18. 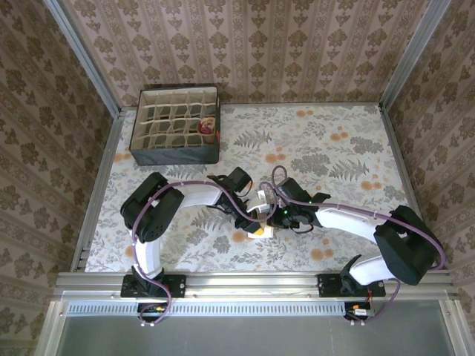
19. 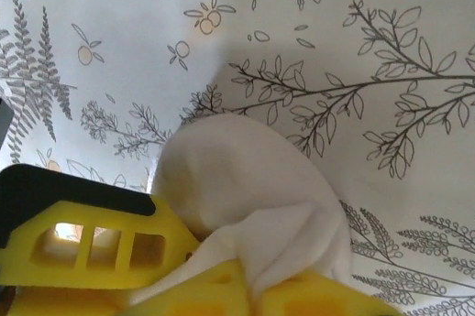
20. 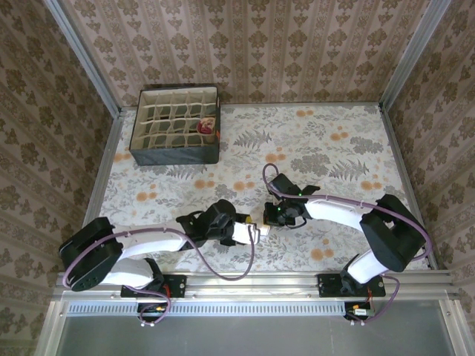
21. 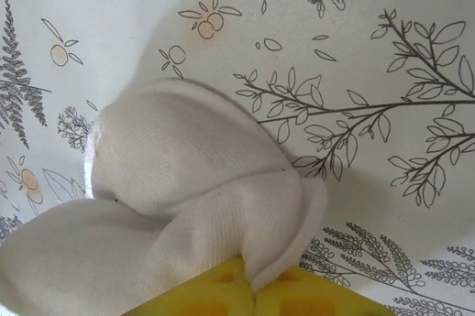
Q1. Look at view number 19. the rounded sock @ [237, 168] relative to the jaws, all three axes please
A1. 4 mm left, 19 mm up and 23 mm forward, relative to the hand.

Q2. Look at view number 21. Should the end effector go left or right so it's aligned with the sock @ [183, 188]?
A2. Going by the photo, left.

